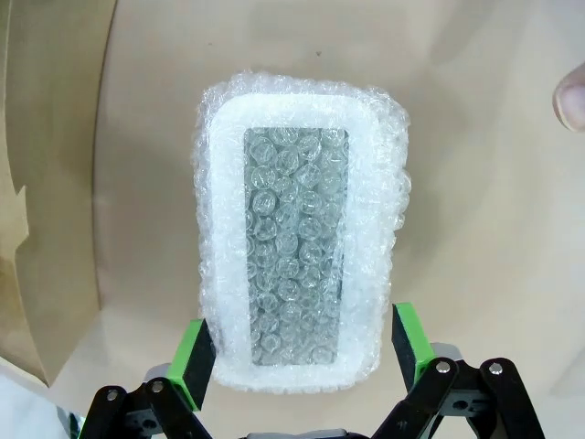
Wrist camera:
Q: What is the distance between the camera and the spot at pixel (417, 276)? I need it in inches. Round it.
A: approx. 8 inches
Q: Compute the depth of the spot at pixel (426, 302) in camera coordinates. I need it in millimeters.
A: approx. 220 millimeters
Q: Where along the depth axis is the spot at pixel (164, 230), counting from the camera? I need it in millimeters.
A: approx. 199 millimeters
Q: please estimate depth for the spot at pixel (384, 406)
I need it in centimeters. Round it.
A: approx. 27 centimeters
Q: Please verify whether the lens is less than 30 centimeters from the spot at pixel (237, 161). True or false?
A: true
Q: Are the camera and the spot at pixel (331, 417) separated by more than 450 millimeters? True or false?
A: false
